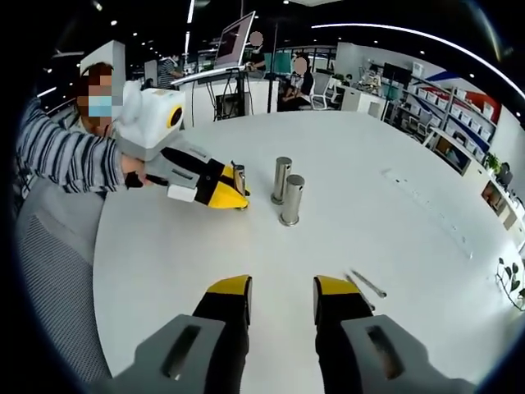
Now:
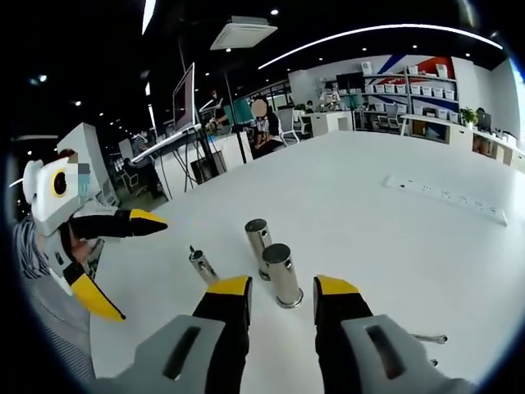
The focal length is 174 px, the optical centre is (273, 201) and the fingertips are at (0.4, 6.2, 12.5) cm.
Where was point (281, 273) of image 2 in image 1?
[294, 195]
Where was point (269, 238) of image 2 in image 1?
[289, 172]
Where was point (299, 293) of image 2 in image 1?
[297, 217]
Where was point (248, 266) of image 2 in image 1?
[264, 190]
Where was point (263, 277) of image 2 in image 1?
[274, 201]
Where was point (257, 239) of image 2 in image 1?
[282, 170]
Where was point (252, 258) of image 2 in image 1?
[270, 186]
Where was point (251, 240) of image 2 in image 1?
[277, 170]
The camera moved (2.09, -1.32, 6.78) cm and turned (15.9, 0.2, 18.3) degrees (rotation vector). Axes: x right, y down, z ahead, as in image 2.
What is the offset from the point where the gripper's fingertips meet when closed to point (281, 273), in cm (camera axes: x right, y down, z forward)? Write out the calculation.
In image 1: (294, 195)
Lens distortion: too large to triangulate
Estimated depth: about 11.2 cm
Right of the camera: about 0.5 cm
Down from the camera: about 5.0 cm
From the fingertips = (right, down, depth) - fingertips = (0.5, 5.0, 11.2) - (0.4, 6.2, 12.5) = (0.1, -1.2, -1.3) cm
Between the fingers? maybe
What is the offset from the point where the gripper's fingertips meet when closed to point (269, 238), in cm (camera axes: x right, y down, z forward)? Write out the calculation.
In image 1: (289, 172)
Lens distortion: small
Corrected for the turn = (289, 172) rotated by (-15.9, -0.2, -18.3) degrees = (286, 216)
Shift in y = 216 - 238 = -22 px
Pixels from centre = 216 - 201 = 15 px
Depth = (focal length * move down - pixels from centre * move ahead) / shift = (174 * (-1.32) - 15 * 6.78) / (-22) = (-229.68 - 101.7) / (-22) = -331.38 / (-22) = 15.1 cm
Right of the camera = (x - centre x) * depth / focal length = (269 - 273) * 15.1 / 174 = -0.3 cm
Down from the camera = (y - centre y) * depth / focal length = (238 - 201) * 15.1 / 174 = 3.2 cm
From the fingertips = (right, down, depth) - fingertips = (-0.3, 3.2, 15.1) - (0.4, 6.2, 12.5) = (-0.7, -3.0, 2.6) cm
Between the fingers? no
